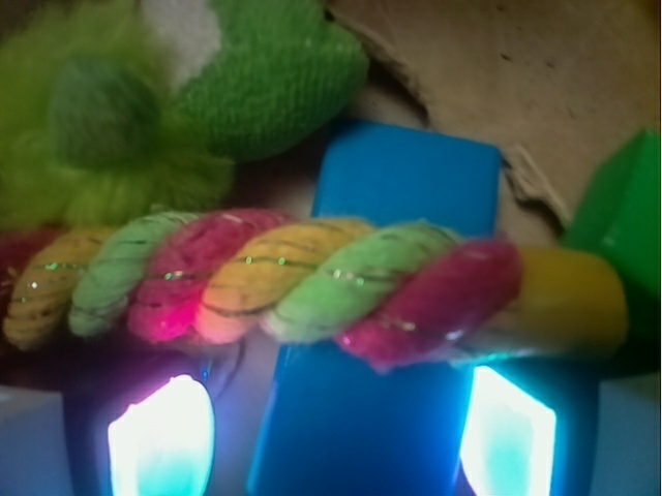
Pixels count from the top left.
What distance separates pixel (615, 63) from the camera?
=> 7.5cm
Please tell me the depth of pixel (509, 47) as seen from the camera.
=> 7.8cm
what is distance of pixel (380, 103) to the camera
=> 7.9cm
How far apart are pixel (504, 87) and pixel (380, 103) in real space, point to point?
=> 2.9cm
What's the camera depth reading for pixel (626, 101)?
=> 7.3cm
